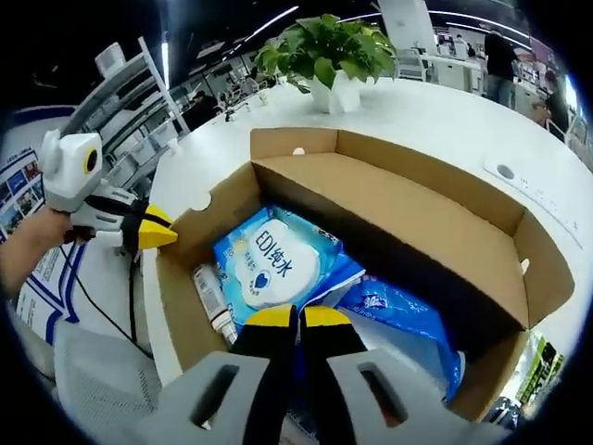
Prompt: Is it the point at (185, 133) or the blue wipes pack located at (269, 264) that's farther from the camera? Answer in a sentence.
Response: Measured from the camera, the farther of the point at (185, 133) and the blue wipes pack located at (269, 264) is the point at (185, 133).

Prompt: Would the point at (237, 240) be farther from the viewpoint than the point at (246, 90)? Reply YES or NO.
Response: NO.

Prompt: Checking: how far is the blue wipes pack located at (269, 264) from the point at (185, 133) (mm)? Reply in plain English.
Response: Straight-line distance, the blue wipes pack located at (269, 264) to the point at (185, 133): 2028 millimetres.

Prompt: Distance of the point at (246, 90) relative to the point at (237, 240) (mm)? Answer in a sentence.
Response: From the point at (237, 240) to the point at (246, 90) it is 6349 millimetres.

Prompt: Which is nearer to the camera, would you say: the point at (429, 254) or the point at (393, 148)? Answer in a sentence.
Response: Between the point at (429, 254) and the point at (393, 148), the one more in the foreground is the point at (429, 254).

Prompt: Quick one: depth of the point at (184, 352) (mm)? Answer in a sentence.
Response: The point at (184, 352) appears at a camera distance of 95 millimetres.

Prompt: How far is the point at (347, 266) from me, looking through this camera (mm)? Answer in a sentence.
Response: The picture puts the point at (347, 266) at a depth of 125 millimetres.

